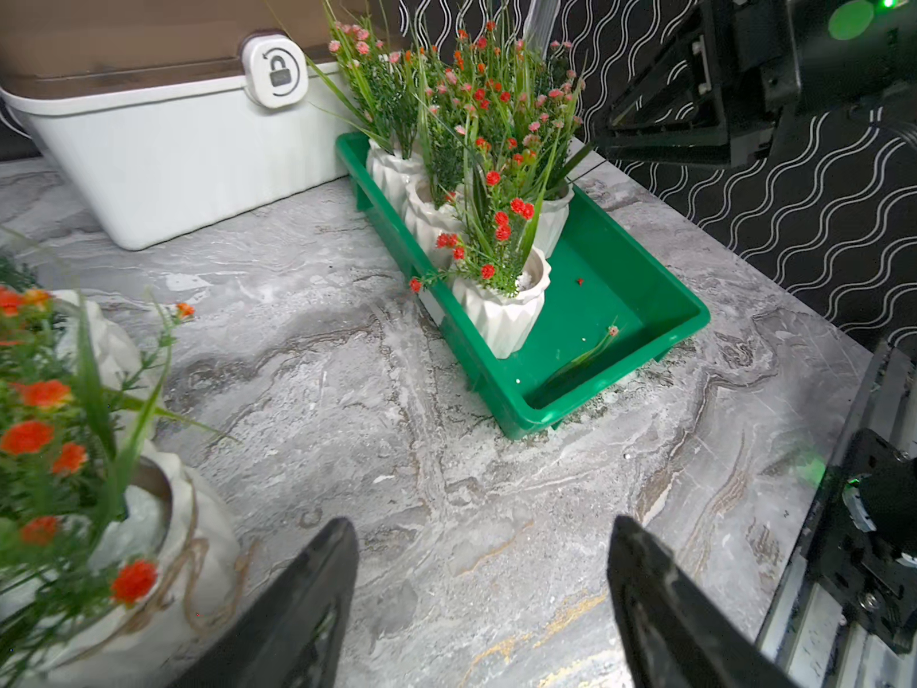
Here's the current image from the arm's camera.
If the camera rolled a half turn around its lens axis, which side of the image would the orange-flowered potted gypsophila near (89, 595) be on, right or left?
Answer: Right
To centre the orange-flowered potted gypsophila in the photo, should the camera be panned right or left?
Answer: Left
If the green storage box near (628, 292) were pushed a little toward the right edge of the frame, would it get farther from the centre?
Answer: Yes
